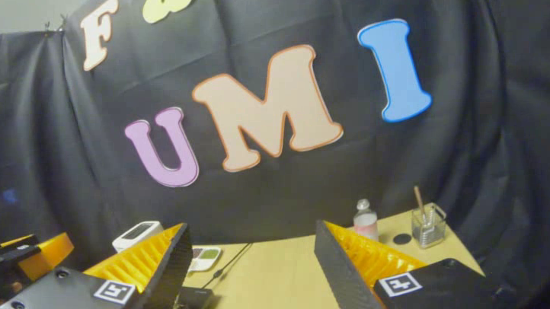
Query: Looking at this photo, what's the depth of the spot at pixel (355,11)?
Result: approx. 557 millimetres
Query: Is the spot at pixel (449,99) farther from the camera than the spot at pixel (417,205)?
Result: nope
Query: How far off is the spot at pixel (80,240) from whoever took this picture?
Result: approx. 769 millimetres
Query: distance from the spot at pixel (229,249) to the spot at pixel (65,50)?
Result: approx. 1311 millimetres
